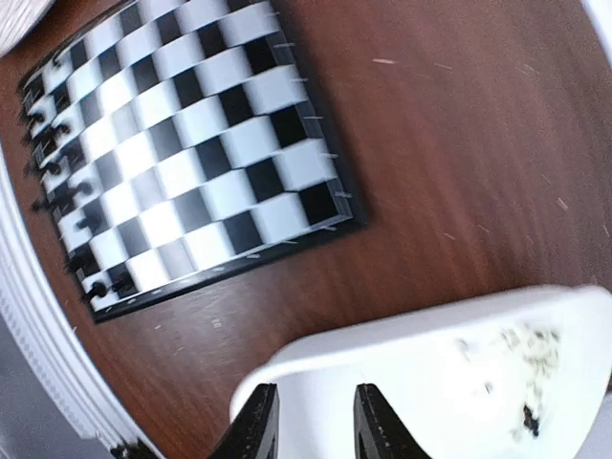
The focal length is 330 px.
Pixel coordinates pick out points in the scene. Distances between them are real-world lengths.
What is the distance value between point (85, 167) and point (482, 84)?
364mm

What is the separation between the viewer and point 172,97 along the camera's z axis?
9.17 inches

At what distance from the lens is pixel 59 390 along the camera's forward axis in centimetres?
30.0

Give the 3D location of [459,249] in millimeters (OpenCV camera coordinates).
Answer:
(131, 19, 267)

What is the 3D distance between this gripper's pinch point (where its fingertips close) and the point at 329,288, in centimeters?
18.2

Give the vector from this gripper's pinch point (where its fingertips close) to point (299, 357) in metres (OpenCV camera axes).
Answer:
(-0.009, 0.031, 0.111)

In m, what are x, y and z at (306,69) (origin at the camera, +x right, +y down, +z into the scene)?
(-0.004, -0.123, 0.233)

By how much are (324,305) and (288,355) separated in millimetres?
66

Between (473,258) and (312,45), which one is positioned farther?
(473,258)

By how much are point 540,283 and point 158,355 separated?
1.304 feet

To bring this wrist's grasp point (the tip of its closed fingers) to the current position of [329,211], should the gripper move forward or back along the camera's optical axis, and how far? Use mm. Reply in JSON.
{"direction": "forward", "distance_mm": 155}

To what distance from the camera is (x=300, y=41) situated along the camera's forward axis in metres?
0.240

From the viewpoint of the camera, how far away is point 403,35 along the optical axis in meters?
0.237

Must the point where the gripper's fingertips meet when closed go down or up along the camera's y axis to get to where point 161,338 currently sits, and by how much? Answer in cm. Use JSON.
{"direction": "down", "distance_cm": 5.6}

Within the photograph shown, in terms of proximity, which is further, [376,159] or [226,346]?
[226,346]

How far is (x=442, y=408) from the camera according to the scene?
292mm

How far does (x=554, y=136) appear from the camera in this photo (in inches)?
9.76

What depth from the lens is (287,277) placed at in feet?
0.893

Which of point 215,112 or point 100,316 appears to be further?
point 100,316

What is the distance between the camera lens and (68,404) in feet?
0.995

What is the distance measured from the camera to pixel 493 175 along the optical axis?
256 millimetres

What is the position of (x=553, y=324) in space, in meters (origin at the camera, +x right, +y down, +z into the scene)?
(0.256, 0.103, 0.268)

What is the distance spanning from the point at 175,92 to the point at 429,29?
0.733 feet

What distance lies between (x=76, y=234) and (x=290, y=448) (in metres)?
0.300

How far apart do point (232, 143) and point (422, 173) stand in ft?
0.507
